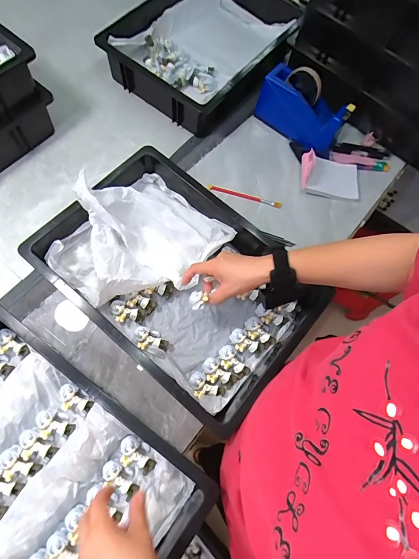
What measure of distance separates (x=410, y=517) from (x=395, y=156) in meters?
0.721

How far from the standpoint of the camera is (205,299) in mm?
492

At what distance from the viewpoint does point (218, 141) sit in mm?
703

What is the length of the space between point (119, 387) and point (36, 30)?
1.021 m

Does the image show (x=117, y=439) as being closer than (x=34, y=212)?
Yes

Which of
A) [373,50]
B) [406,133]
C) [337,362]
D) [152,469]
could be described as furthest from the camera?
[406,133]

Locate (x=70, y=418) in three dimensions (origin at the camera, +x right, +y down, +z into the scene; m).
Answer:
(-0.226, 0.226, 0.470)

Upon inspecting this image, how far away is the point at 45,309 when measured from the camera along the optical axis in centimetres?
54.9

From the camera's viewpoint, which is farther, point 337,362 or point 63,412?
point 63,412

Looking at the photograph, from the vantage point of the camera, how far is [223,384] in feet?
1.697

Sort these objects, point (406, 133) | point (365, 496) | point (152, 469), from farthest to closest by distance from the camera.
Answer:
point (406, 133) > point (152, 469) > point (365, 496)

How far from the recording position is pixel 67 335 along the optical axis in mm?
536

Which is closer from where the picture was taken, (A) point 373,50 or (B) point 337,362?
(B) point 337,362

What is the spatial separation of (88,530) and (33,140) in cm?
70.3

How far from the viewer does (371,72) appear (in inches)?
23.33

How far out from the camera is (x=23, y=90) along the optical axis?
0.599 meters

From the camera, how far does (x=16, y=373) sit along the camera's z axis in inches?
18.94

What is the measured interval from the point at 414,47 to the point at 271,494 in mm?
701

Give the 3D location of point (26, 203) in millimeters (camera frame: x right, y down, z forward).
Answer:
(-380, -156, 625)

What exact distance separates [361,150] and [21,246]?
711 mm

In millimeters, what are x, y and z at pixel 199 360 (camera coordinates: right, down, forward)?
(-18, 147, 534)

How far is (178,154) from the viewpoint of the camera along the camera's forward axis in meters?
0.701

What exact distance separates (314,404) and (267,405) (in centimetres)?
9.1
